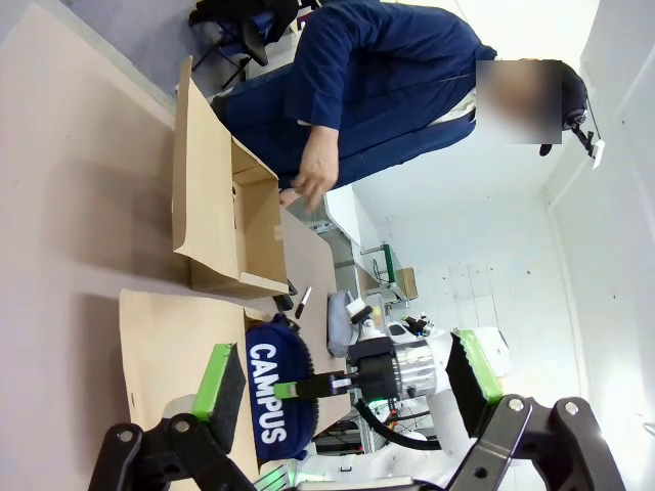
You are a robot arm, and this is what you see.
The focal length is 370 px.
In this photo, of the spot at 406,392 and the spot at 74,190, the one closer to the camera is the spot at 74,190.
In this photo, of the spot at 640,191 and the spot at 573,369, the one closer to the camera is the spot at 640,191.
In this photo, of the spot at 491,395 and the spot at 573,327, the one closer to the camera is the spot at 491,395.
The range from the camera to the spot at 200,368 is 394 millimeters.
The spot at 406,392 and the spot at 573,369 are 3513 millimeters apart.
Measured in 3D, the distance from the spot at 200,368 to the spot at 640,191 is 3060 millimeters.
